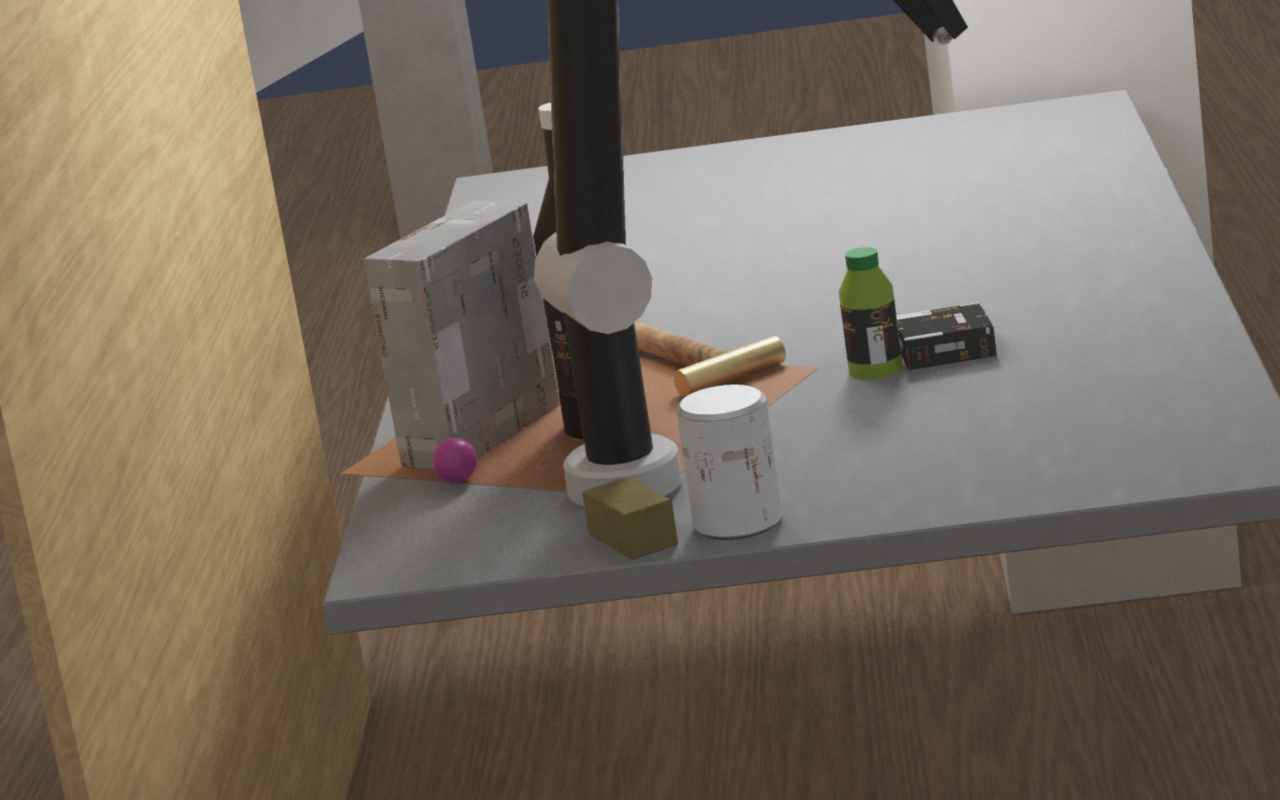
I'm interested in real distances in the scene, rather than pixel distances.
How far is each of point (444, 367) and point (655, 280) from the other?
52.8 cm

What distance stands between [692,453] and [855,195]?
0.967 meters

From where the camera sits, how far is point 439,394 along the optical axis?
274.0 cm

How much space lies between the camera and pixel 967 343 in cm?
284.2

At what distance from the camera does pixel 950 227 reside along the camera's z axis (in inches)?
127.91

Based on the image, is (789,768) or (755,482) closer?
(755,482)

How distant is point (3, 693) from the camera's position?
4179 mm

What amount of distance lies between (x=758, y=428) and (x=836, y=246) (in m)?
0.777

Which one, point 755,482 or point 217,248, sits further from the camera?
point 217,248

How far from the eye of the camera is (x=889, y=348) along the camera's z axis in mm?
2831

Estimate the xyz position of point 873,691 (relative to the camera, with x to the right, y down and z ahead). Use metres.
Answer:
(0.286, 0.357, 3.794)

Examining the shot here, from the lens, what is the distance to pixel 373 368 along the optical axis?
528.0 centimetres

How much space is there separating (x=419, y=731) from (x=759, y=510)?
1448mm

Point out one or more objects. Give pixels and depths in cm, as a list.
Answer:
- can (729, 462): 249.4 cm
- hammer (708, 358): 289.5 cm

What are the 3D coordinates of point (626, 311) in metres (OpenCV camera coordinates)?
(-0.011, -0.074, 2.572)

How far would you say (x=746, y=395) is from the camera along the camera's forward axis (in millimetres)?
2515

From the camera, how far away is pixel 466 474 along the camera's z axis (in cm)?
272.1

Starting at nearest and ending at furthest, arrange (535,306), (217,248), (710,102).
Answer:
(535,306) → (217,248) → (710,102)
